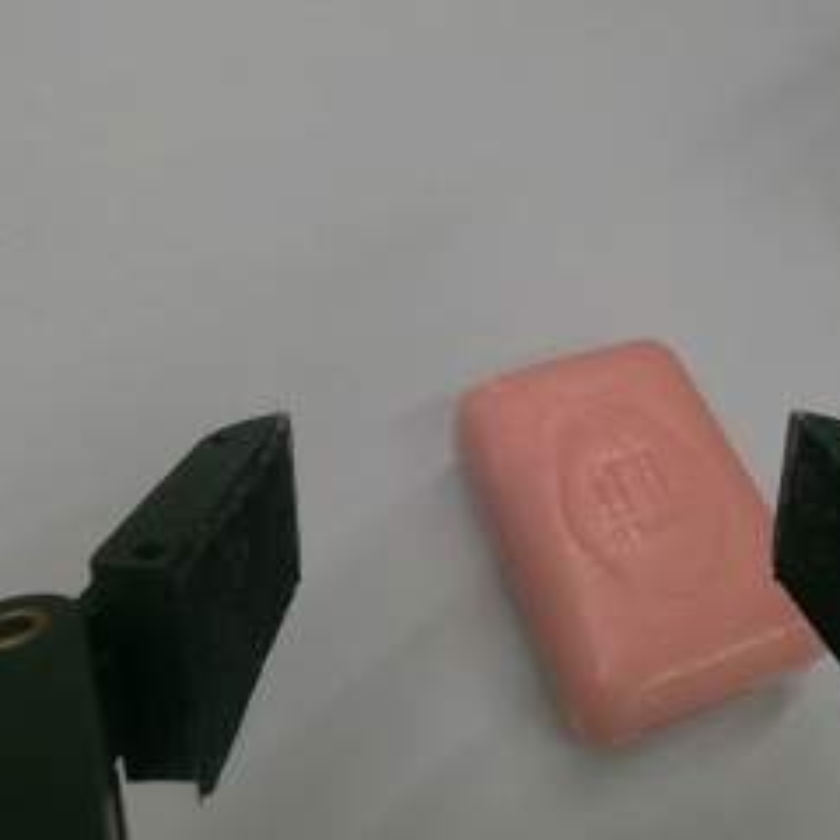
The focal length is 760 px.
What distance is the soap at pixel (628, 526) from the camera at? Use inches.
Maybe 5.7in.
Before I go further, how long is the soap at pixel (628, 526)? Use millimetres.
75mm or so.
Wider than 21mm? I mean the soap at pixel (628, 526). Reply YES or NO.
YES
